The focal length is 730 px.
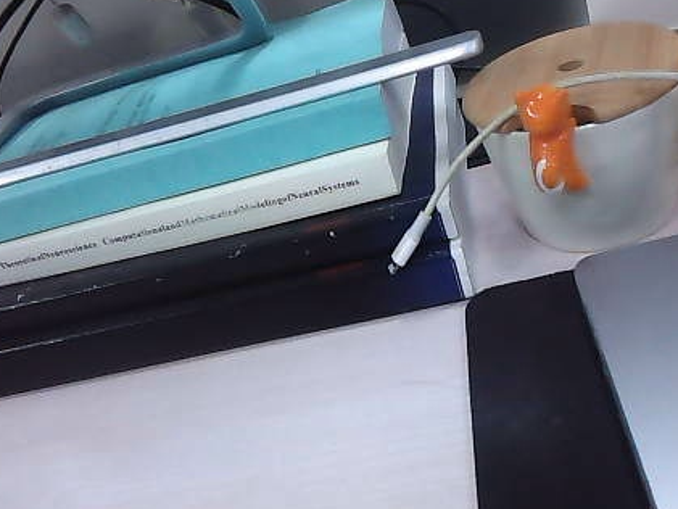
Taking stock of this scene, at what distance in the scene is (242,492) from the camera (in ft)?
1.007

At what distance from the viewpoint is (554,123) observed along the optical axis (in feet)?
0.971

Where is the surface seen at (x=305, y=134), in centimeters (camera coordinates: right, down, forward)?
(-1.7, -5.9, 36.4)

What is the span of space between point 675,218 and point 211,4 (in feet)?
1.071

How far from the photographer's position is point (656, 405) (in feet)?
0.802

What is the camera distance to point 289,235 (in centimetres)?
36.6

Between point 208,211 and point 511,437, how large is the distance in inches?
7.55

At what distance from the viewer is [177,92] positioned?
441 mm

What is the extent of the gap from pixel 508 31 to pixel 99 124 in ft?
1.018

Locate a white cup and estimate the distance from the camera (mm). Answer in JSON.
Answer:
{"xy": [598, 147], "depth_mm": 309}

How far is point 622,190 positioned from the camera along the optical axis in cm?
32.6

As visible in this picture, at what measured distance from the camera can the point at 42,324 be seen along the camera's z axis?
1.334 feet

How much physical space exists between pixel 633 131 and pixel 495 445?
0.478 feet

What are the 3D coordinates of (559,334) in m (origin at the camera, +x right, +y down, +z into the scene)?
(0.097, 0.035, 0.315)

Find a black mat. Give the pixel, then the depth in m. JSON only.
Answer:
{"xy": [549, 471], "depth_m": 0.259}

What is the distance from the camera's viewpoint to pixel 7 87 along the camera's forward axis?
57.9 cm
